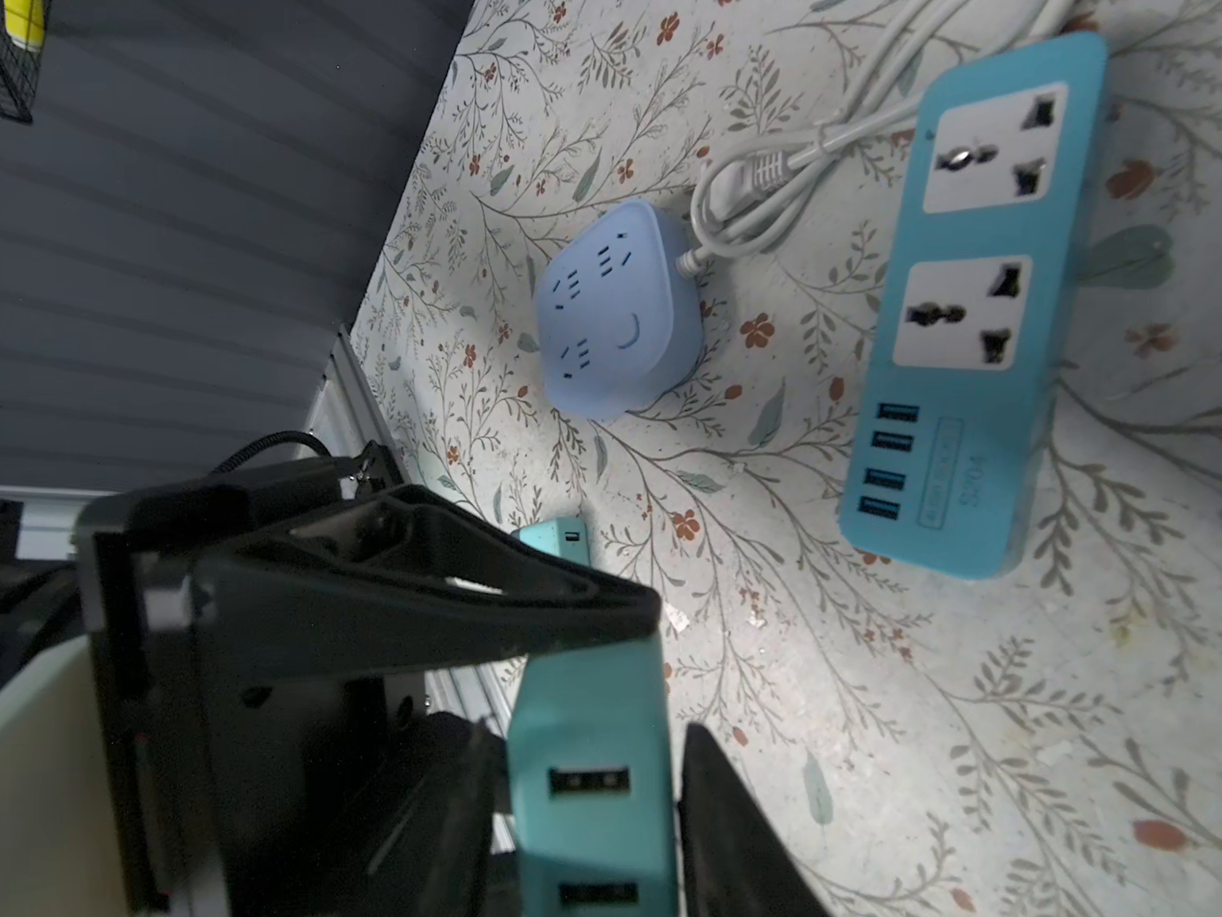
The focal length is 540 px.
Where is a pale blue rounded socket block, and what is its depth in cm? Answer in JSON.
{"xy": [619, 313], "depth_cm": 28.4}
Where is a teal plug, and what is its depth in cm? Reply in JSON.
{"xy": [595, 808], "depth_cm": 8.1}
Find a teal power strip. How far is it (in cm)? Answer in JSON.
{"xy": [983, 297], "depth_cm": 17.0}
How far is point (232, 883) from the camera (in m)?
0.097
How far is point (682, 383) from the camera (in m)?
0.288
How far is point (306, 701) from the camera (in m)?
0.116
